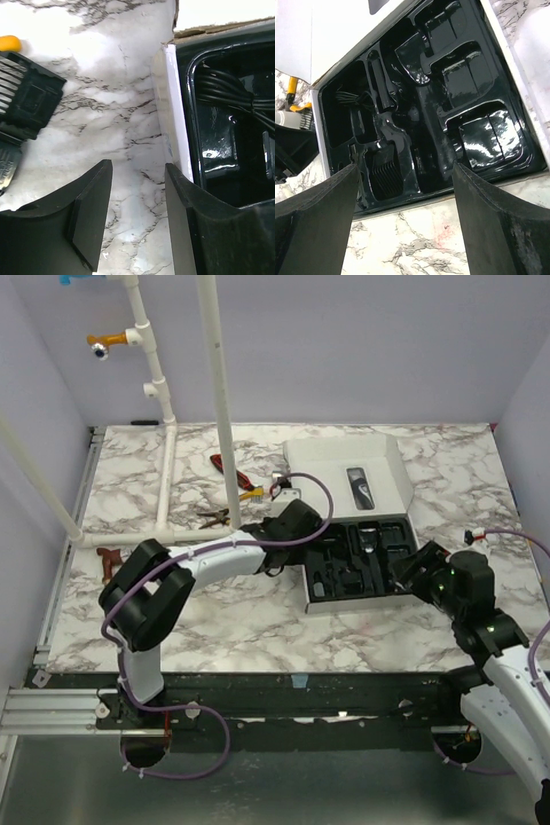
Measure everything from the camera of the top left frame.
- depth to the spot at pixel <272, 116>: 15.6 cm
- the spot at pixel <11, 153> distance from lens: 16.5 cm
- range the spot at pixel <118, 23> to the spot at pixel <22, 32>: 6.9 cm
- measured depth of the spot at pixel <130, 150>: 18.2 cm
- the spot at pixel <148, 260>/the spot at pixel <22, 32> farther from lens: The spot at pixel <148, 260>
